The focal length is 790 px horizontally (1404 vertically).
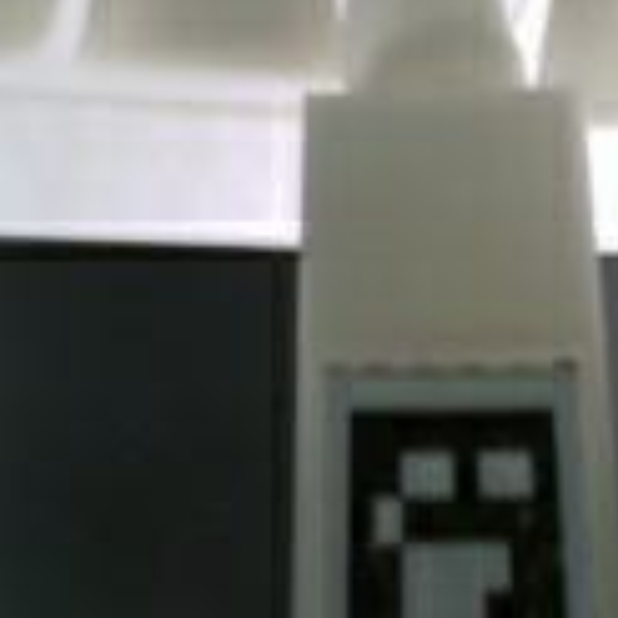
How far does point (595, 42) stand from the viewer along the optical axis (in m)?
0.134

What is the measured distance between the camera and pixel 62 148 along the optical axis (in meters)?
0.137

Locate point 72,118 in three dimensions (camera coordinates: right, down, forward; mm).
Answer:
(-38, -17, 134)

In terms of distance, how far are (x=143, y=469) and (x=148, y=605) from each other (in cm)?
5.4

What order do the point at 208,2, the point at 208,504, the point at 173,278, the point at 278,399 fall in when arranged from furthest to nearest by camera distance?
the point at 208,504 > the point at 278,399 > the point at 173,278 > the point at 208,2

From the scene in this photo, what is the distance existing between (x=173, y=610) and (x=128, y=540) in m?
0.032

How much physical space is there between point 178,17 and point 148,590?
0.174 m

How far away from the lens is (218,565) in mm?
272

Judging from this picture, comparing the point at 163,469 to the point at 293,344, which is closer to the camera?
the point at 293,344

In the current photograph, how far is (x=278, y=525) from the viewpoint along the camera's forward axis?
10.14 inches

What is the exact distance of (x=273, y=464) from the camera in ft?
0.788

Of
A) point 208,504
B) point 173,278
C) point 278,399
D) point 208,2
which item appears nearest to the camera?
point 208,2

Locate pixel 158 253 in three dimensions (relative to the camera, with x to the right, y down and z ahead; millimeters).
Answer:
(-36, -8, 197)

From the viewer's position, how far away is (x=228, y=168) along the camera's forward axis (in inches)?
5.37

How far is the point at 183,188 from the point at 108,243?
0.063m

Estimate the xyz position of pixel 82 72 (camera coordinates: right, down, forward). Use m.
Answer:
(-0.036, -0.021, 0.132)

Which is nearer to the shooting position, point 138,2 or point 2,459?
point 138,2

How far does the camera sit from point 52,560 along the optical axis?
0.275m

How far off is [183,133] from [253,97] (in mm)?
12

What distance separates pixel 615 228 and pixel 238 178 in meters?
0.067

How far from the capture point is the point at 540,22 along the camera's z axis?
0.380 feet

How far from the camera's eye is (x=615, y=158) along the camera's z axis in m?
0.130

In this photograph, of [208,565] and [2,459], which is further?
[208,565]
